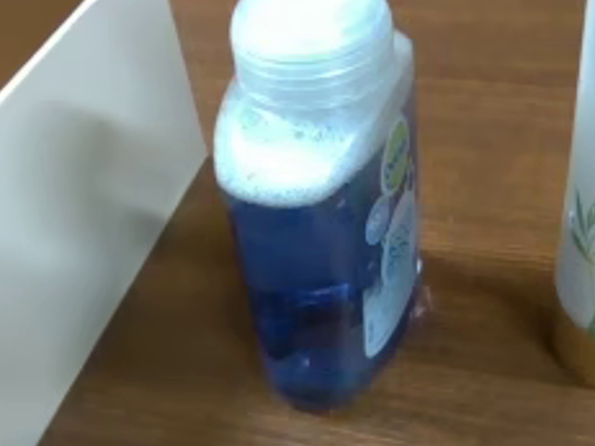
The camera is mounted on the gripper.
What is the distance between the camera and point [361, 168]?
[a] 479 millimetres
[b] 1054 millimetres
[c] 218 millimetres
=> [c]
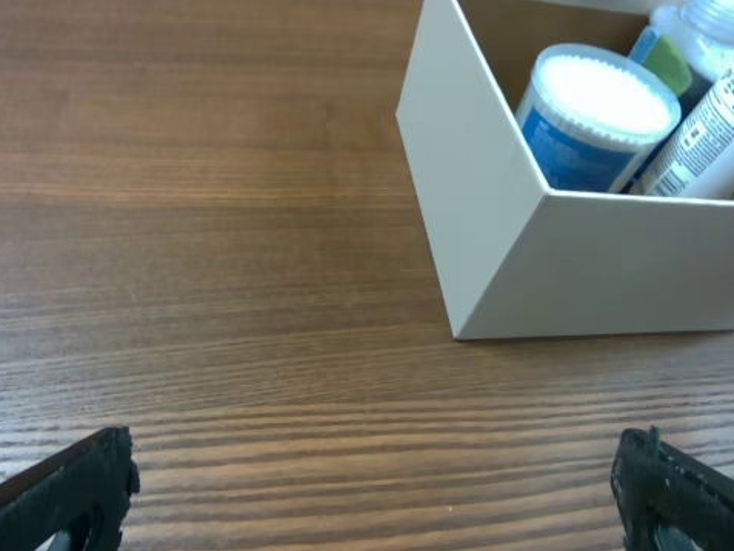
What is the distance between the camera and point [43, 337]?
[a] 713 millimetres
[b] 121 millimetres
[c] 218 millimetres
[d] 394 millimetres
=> [c]
